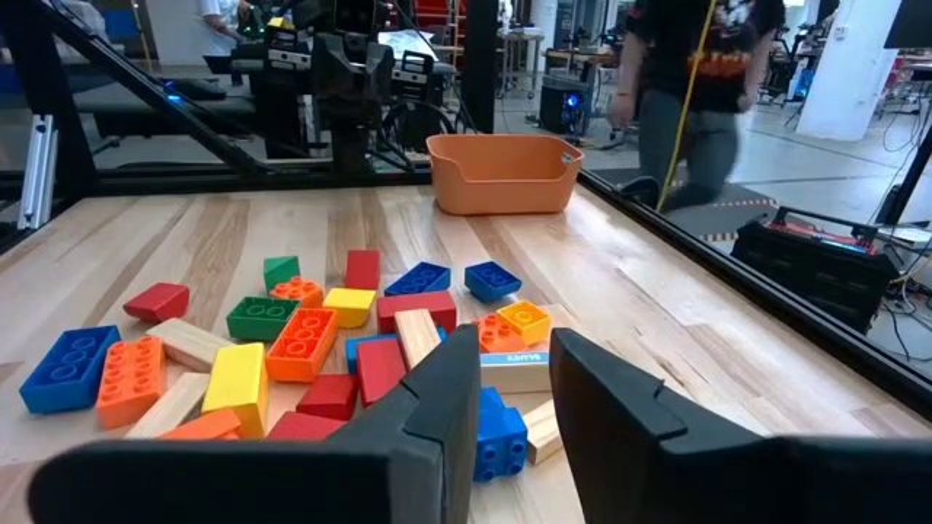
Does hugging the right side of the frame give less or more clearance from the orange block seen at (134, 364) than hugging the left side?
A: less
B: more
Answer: B
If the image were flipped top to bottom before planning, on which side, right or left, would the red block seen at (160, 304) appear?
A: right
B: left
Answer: B
